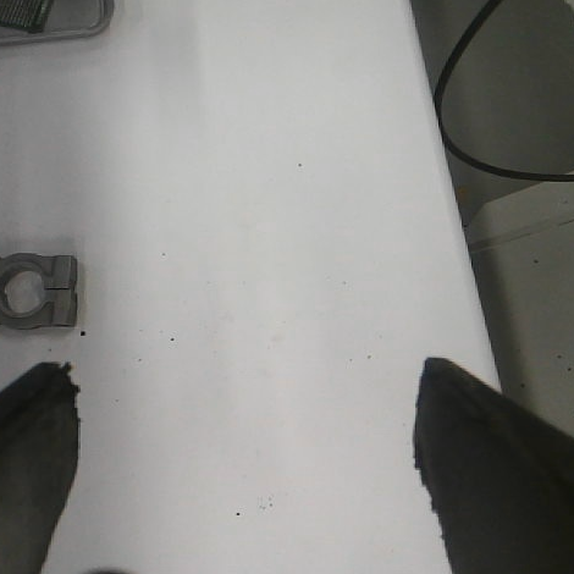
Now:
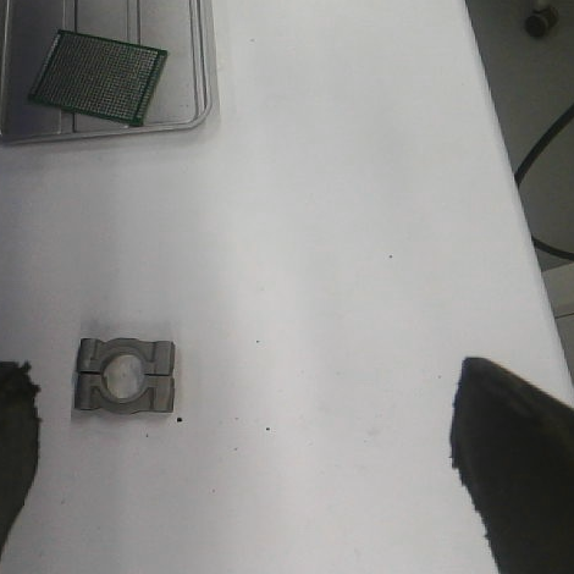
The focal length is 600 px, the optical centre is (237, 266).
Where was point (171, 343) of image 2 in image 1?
[72, 258]
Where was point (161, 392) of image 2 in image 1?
[62, 306]
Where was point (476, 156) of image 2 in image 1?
[390, 60]
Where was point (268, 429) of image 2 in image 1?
[172, 339]
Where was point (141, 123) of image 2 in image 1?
[41, 30]
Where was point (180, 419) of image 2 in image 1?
[83, 333]
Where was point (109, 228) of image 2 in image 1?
[8, 142]
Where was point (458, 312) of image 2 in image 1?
[365, 218]
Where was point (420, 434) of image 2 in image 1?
[323, 339]
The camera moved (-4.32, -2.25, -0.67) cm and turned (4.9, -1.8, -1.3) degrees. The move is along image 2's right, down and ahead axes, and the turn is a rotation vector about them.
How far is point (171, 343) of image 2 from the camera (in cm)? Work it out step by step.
Match in image 1: (72, 258)
Lens distortion: small
Without the rotation = (72, 258) rotated by (-4.9, 1.8, 1.3) degrees = (91, 306)
Parallax in x = 91 - 171 = -80 px
Pixels from centre = 91 - 237 = -146 px
Depth = (focal length · move right - pixels from centre · move ahead) / parallax = (600 · (-4.32) - (-146) · (-0.67)) / (-80) = (-2592 - 97.82) / (-80) = -2689.82 / (-80) = 33.6 cm
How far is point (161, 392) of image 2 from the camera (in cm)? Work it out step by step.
Match in image 1: (62, 306)
Lens distortion: small
Without the rotation = (62, 306) rotated by (-4.9, 1.8, 1.3) degrees = (79, 354)
Parallax in x = 79 - 161 = -82 px
Pixels from centre = 79 - 237 = -158 px
Depth = (focal length · move right - pixels from centre · move ahead) / parallax = (600 · (-4.32) - (-158) · (-0.67)) / (-82) = (-2592 - 105.86) / (-82) = -2697.86 / (-82) = 32.9 cm
